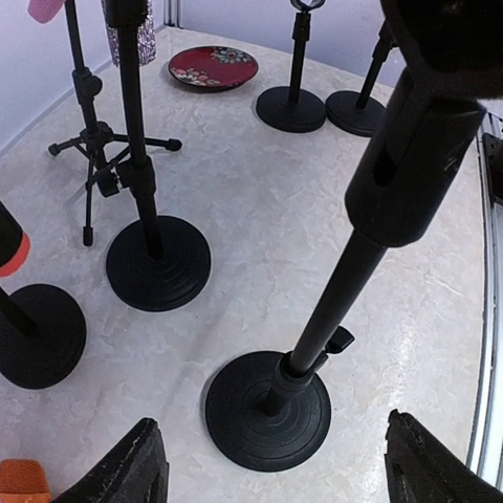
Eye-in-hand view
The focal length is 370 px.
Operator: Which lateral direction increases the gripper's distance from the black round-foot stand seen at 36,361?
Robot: right
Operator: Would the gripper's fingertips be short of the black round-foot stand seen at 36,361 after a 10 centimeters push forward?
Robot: yes
